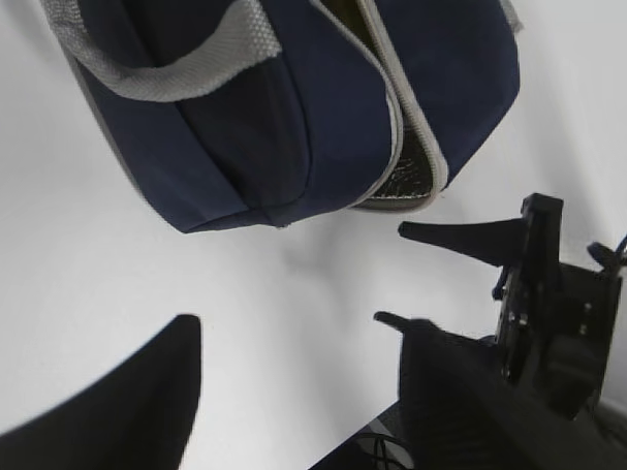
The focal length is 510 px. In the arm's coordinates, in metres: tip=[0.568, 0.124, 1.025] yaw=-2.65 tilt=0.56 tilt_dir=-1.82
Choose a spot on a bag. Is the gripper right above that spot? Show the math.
Bag: at (274, 113)
Where the gripper would land: (159, 287)
Gap right in the image: about 0.012 m
Gap up in the image: about 0.075 m
Image right, in the arm's axes = (cos(yaw), sin(yaw)) = (cos(-2.65), sin(-2.65)) = (-0.882, -0.472)
Image up, in the arm's axes = (-sin(yaw), cos(yaw)) = (0.472, -0.882)
Move = gap right * image right + gap up * image up = 0.012 * (-0.882, -0.472) + 0.075 * (0.472, -0.882) = (0.025, -0.072) m
New position = tip + move = (0.568, 0.124) + (0.025, -0.072) = (0.593, 0.052) m
Length of the move = sqrt(0.025^2 + (-0.072)^2) = 0.076 m
Lined up (within 0.02 m)? 0.076 >= 0.02, so no
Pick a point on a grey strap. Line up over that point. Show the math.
Grey strap: at (242, 41)
Where the gripper would land: (159, 287)
Gap right in the image: about -0.002 m
Gap up in the image: about 0.095 m
Image right, in the arm's axes = (cos(yaw), sin(yaw)) = (cos(-2.65), sin(-2.65)) = (-0.882, -0.472)
Image up, in the arm's axes = (-sin(yaw), cos(yaw)) = (0.472, -0.882)
Move = gap right * image right + gap up * image up = -0.002 * (-0.882, -0.472) + 0.095 * (0.472, -0.882) = (0.047, -0.083) m
New position = tip + move = (0.568, 0.124) + (0.047, -0.083) = (0.615, 0.041) m
Length of the move = sqrt(0.047^2 + (-0.083)^2) = 0.095 m
Lined up already (within 0.02 m)? 0.095 >= 0.02, so no
